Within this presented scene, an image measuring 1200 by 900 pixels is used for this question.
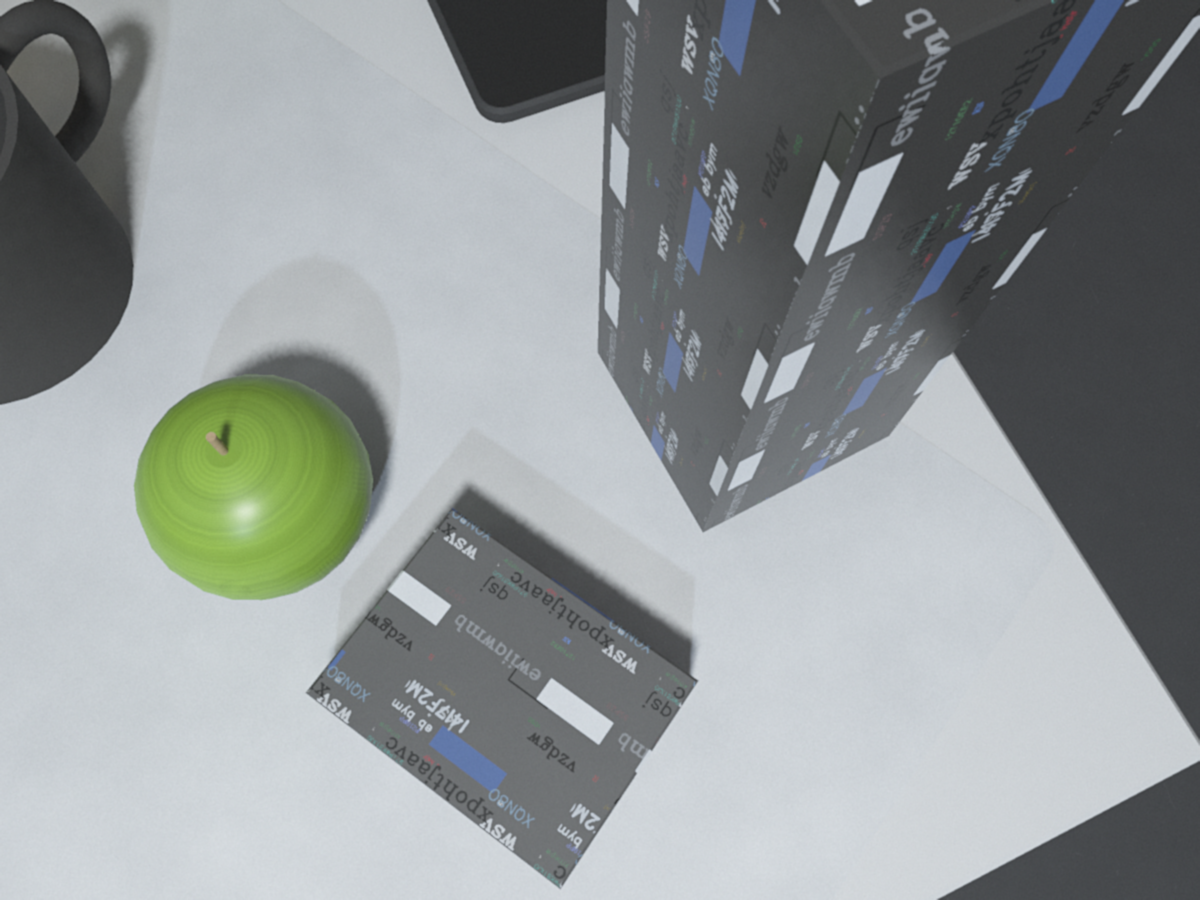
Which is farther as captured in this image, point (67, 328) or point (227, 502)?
point (67, 328)

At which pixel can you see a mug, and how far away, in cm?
[54, 217], 30.3 cm

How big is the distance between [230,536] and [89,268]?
0.117m

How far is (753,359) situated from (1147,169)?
122.4 cm

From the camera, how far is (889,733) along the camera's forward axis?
0.306m

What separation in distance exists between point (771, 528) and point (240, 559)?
0.520 ft

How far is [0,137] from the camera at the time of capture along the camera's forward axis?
1.124 ft

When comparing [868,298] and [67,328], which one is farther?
[67,328]

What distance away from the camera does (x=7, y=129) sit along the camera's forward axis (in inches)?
11.13

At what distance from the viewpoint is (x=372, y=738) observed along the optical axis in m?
0.276

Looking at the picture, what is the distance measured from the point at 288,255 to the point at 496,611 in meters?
0.155

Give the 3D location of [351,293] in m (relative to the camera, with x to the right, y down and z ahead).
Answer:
(-0.085, -0.053, 0.355)

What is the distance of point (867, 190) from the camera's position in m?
0.159

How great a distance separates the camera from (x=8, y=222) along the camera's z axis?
0.934 feet

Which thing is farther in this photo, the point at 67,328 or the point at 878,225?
the point at 67,328

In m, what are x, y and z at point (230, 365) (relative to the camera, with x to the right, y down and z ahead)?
(-0.123, -0.028, 0.345)

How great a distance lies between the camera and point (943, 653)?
12.39 inches

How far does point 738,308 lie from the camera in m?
0.211
